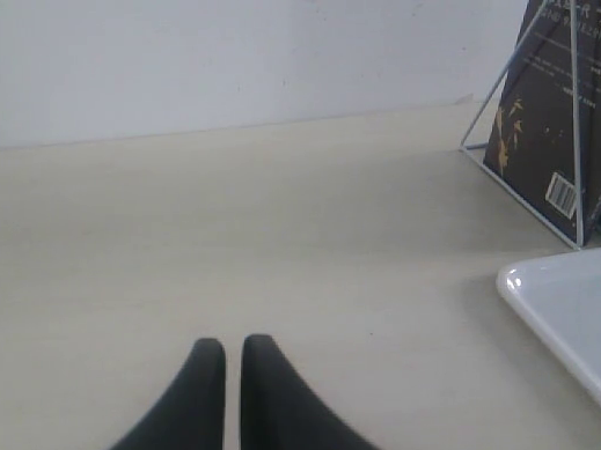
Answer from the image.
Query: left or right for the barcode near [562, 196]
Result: right
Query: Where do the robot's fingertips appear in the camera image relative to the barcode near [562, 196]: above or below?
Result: below
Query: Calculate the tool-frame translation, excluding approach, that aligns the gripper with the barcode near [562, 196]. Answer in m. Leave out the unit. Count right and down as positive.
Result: 0.265, 0.049
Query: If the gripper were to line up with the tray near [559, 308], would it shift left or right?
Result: right
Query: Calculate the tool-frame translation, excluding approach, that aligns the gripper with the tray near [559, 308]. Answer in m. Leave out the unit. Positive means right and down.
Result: 0.219, 0.100
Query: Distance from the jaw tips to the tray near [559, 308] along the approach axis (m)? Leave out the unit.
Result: 0.249
